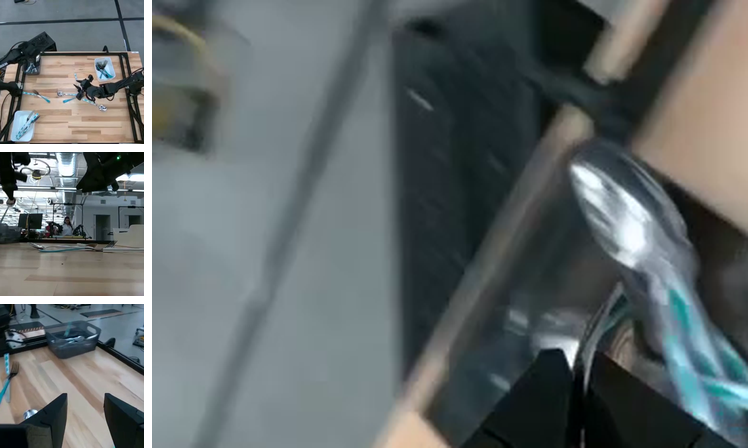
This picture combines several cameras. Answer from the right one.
The spoon seen at [631, 227] and the spot at pixel [397, 426] sit about 24 centimetres from each other.
The spot at pixel [333, 23] and the spot at pixel [346, 435] sit about 118 centimetres from each other.
The spot at pixel [255, 262] and the spot at pixel [309, 65] sit about 66 centimetres from each other.
The spot at pixel [446, 172] and the spot at pixel [185, 155] sit about 201 centimetres from each other.
For the spoon seen at [631, 227] versus the spot at pixel [397, 426], the deeper object is the spot at pixel [397, 426].
The distance between the camera and the spot at pixel [309, 65] comes out to 195 centimetres.
